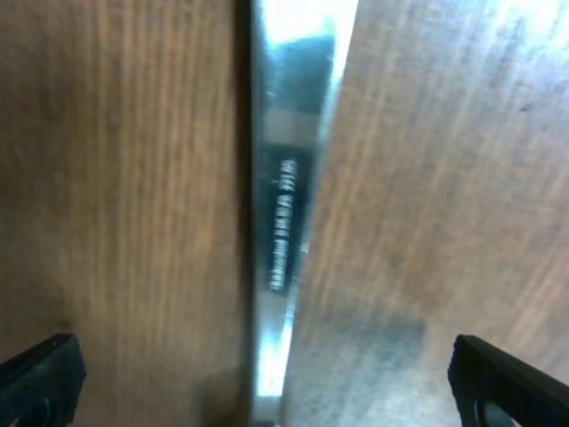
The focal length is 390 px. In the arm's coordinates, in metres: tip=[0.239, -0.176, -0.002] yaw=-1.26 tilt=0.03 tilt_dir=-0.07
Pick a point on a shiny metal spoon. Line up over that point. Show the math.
Shiny metal spoon: pixel (301, 27)
Spot straight below the gripper: (261, 338)
Offset right in the picture ≈ 0.007 m
Offset up in the picture ≈ 0.073 m
Picture right, in the arm's axes = (cos(yaw), sin(yaw)) = (cos(-1.26), sin(-1.26)) = (0.306, -0.952)
Picture up, in the arm's axes = (-sin(yaw), cos(yaw)) = (0.952, 0.306)
Move = offset right * picture right + offset up * picture up = 0.007 * (0.306, -0.952) + 0.073 * (0.952, 0.306) = (0.072, 0.016) m
New position = tip + move = (0.239, -0.176) + (0.072, 0.016) = (0.311, -0.160) m
Distance to move = sqrt(0.072^2 + 0.016^2) = 0.074 m
Lined up to begin with (within 0.02 m)? 0.074 >= 0.02, so no
